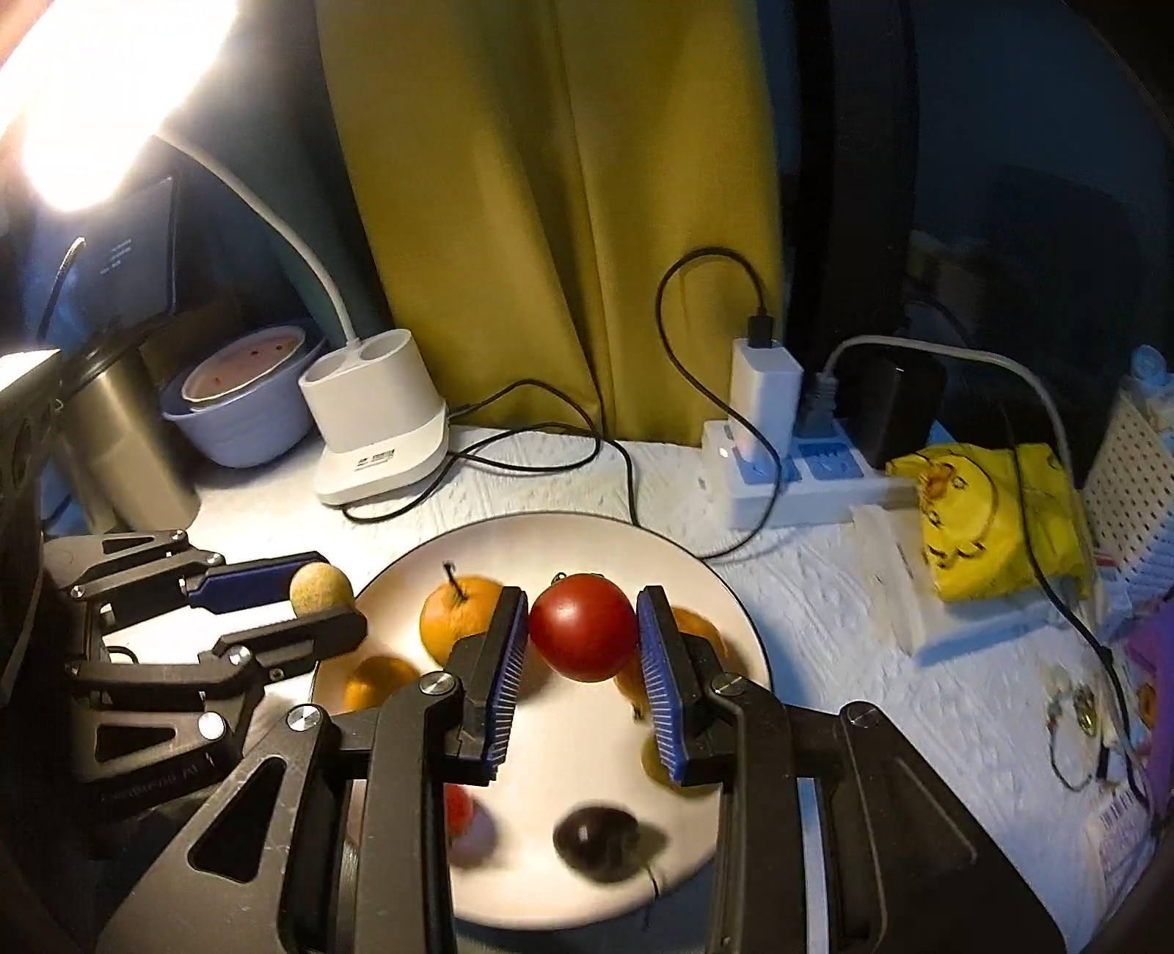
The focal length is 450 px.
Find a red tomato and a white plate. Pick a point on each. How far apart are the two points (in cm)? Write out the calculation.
Red tomato: pixel (585, 630), depth ≈ 11.0 cm
White plate: pixel (577, 740), depth ≈ 15.1 cm
Gap across the image ≈ 6.0 cm
Depth gap = 15.1 - 11.0 = 4.1 cm
Total distance = √(gap across the image² + depth gap²) = √(6.0² + 4.1²) = 7.3 cm
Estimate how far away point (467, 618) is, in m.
0.15
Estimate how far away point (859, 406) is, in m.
0.22
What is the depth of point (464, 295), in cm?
26.0
